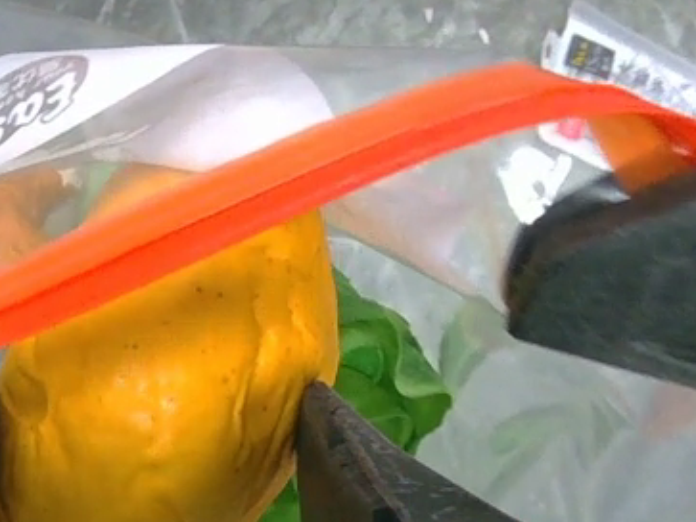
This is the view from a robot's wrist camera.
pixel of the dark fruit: not visible
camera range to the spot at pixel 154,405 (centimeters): 12.2
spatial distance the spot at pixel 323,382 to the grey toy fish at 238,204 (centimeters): not found
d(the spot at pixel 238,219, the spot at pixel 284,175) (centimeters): 0.8
